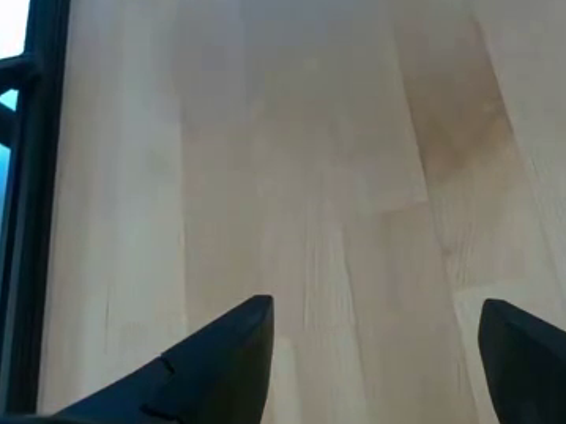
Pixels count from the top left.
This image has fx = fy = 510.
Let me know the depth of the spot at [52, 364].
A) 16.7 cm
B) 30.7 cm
B)
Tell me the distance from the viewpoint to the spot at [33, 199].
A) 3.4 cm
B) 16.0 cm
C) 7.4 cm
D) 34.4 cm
D)
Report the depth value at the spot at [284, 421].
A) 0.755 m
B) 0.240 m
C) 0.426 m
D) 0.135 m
B)
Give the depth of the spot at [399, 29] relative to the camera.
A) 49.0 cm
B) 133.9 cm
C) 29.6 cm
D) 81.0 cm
C)
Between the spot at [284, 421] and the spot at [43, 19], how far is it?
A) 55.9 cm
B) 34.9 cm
B)
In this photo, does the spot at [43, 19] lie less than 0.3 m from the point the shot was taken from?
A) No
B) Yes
A)
